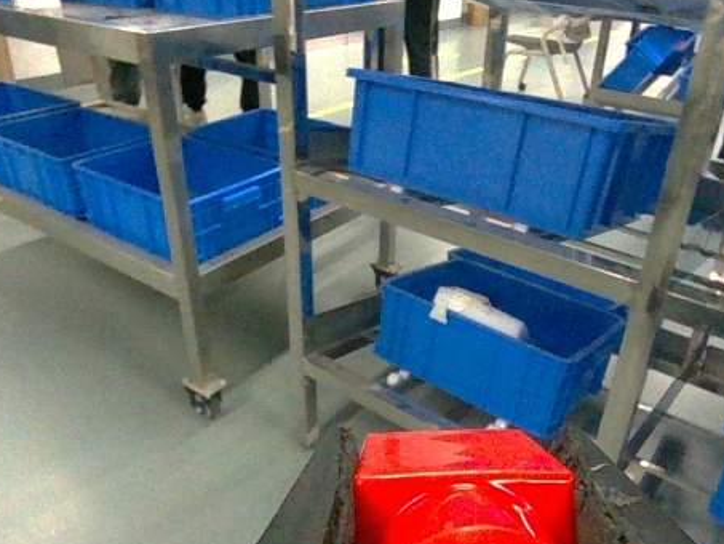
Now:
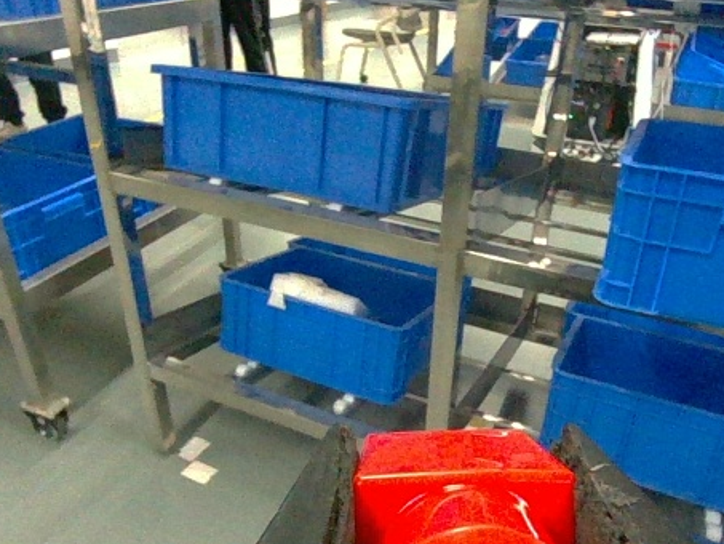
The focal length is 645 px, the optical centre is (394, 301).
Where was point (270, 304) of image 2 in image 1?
[432, 317]
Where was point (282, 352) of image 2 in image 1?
[436, 366]
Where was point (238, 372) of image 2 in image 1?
[390, 380]
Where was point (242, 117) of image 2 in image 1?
[433, 127]
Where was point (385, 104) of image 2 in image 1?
[592, 125]
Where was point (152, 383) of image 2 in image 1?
[305, 378]
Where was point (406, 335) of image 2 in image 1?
[572, 367]
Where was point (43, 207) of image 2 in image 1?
[225, 197]
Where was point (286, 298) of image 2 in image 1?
[449, 313]
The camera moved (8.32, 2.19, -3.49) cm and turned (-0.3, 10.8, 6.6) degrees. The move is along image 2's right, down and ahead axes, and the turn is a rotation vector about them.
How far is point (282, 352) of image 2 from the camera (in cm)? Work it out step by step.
Match in image 1: (436, 366)
Lens distortion: small
Without the rotation = (436, 366) rotated by (0.3, -10.8, -6.6) degrees = (321, 365)
Parallax in x = 321 − 282 = 39 px
Pixels from centre = 321 − 394 = -73 px
Depth = (focal length × move right − pixels from centre × move ahead) ÷ parallax = (645 × 8.32 − (-73) × (-3.49)) ÷ 39 = (5366.4 − 254.77) ÷ 39 = 5111.63 ÷ 39 = 131.1 cm
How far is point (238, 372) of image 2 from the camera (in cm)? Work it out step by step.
Match in image 1: (390, 380)
Lens distortion: small
Without the rotation = (390, 380) rotated by (0.3, -10.8, -6.6) degrees = (276, 385)
Parallax in x = 276 − 238 = 38 px
Pixels from centre = 276 − 394 = -118 px
Depth = (focal length × move right − pixels from centre × move ahead) ÷ parallax = (645 × 8.32 − (-118) × (-3.49)) ÷ 38 = (5366.4 − 411.82) ÷ 38 = 4954.58 ÷ 38 = 130.4 cm
